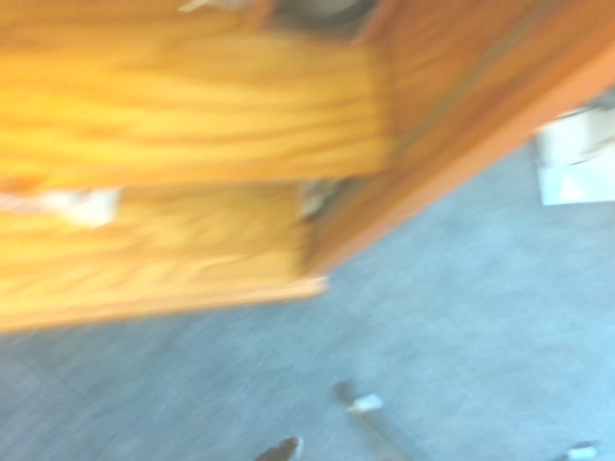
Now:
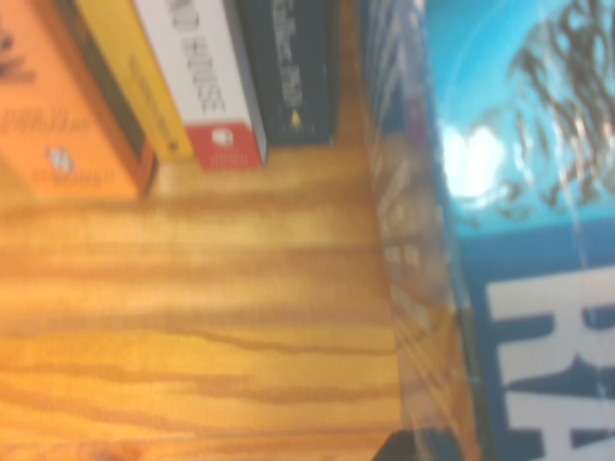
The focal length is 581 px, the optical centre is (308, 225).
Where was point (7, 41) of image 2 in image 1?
out of view
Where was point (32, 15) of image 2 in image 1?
out of view
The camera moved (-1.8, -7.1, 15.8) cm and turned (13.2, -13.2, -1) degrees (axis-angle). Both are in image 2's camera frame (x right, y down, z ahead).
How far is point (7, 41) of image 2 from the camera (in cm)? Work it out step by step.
Match in image 1: out of view, so can't triangulate
Depth by eye ≈ 13.1 cm
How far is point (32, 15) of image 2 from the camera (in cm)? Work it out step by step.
Match in image 1: out of view, so can't triangulate
Depth by eye ≈ 12.6 cm
